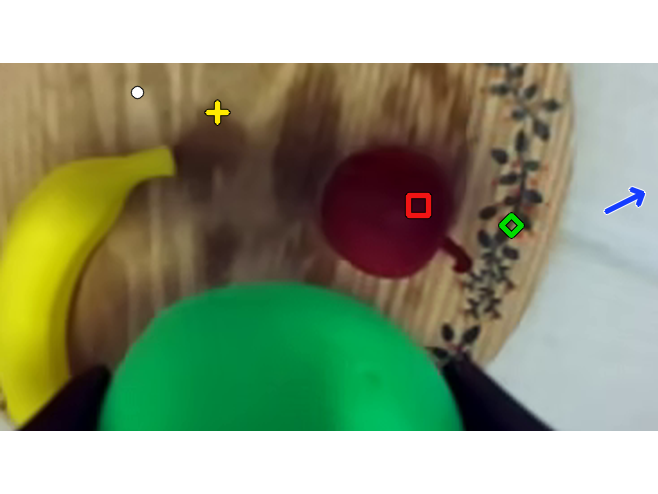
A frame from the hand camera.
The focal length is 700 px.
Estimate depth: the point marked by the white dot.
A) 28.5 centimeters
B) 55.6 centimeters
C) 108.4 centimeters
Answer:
A)
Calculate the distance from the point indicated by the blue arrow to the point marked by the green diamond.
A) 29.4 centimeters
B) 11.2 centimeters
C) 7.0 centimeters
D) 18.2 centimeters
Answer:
C)
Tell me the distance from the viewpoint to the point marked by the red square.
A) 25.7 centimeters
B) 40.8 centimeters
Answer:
A)
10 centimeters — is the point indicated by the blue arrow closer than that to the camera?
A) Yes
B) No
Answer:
B)
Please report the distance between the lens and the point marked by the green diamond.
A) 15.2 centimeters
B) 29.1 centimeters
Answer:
B)
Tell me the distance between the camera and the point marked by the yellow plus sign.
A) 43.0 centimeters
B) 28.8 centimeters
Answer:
B)
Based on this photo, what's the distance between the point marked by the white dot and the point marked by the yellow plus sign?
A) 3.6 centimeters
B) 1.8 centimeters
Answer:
A)
